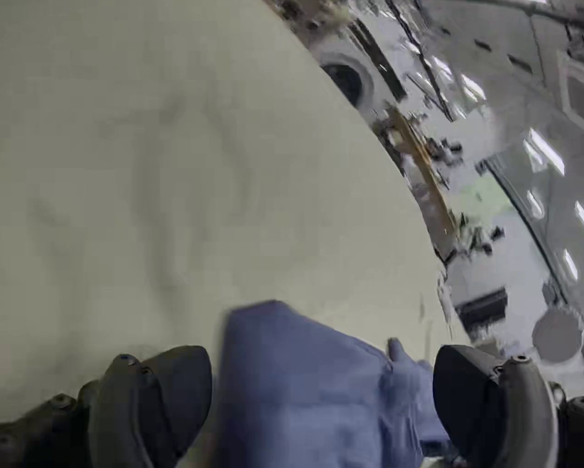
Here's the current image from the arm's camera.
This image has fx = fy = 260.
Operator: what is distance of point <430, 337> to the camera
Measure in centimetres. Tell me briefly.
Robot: The camera is separated from point <430, 337> by 50 centimetres.
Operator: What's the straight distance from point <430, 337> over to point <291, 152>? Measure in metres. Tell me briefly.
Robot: The vector from point <430, 337> to point <291, 152> has a length of 0.49 metres.
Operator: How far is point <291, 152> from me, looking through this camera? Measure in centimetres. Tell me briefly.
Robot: The camera sees point <291, 152> at a depth of 30 centimetres.
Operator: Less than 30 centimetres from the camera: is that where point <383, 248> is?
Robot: No.
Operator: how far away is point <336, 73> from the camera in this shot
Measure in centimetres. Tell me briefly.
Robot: From where the picture was taken, point <336, 73> is about 133 centimetres away.
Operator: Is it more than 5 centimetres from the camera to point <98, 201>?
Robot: Yes.
